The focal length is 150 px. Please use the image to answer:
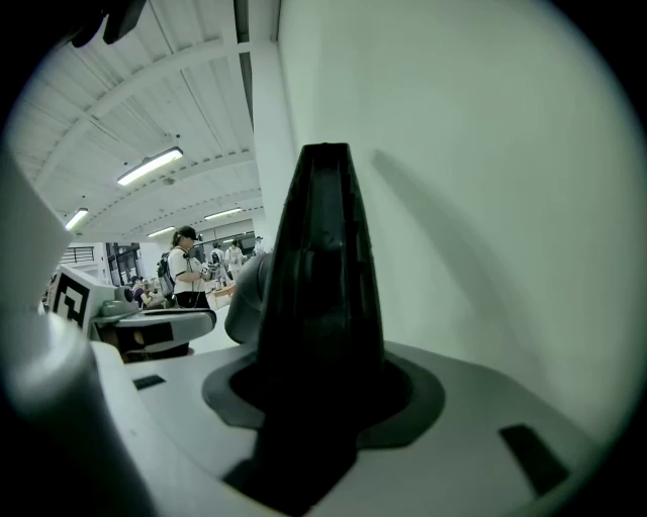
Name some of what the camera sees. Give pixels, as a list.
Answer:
- nozzle [324,262]

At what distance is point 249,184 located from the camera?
10.902ft

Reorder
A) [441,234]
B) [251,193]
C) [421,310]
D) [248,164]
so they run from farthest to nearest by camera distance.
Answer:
[251,193]
[248,164]
[421,310]
[441,234]

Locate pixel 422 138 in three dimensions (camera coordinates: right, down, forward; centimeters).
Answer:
(9.0, -11.3, 10.5)

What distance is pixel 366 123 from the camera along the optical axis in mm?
165

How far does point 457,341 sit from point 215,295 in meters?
4.014

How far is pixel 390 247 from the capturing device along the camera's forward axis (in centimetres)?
20.3

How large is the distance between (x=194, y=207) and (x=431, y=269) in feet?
17.380

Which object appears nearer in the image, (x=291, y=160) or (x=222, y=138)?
(x=291, y=160)

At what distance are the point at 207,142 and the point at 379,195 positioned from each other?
2833 millimetres

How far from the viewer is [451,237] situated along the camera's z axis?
0.112m

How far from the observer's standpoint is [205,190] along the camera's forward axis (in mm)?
2895

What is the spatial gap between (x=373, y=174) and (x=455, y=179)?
120mm

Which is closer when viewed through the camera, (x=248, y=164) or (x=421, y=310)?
(x=421, y=310)

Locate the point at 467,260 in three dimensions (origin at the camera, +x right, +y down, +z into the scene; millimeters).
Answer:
(120, 0, 101)

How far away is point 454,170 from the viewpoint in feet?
0.295

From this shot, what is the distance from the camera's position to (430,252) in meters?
0.140

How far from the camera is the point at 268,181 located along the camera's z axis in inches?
21.73
